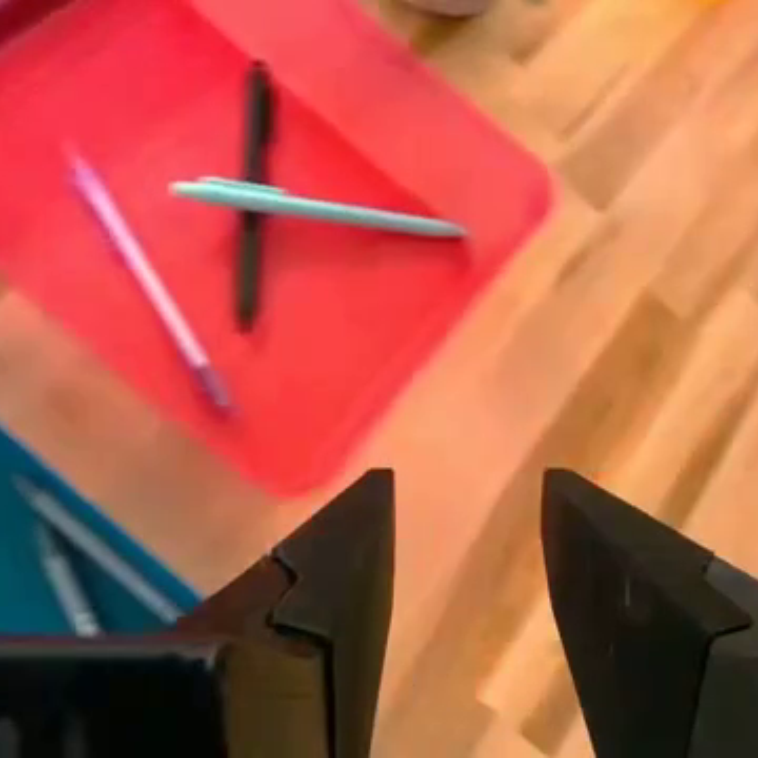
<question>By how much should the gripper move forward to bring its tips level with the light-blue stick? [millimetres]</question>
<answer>226 mm</answer>
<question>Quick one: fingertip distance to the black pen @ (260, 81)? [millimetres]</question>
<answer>305 mm</answer>
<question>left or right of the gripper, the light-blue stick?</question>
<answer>Left</answer>
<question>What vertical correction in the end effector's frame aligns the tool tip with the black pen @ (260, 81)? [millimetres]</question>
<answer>Up: 83 mm</answer>
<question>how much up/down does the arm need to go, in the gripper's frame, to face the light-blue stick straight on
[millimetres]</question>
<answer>Up: 30 mm</answer>
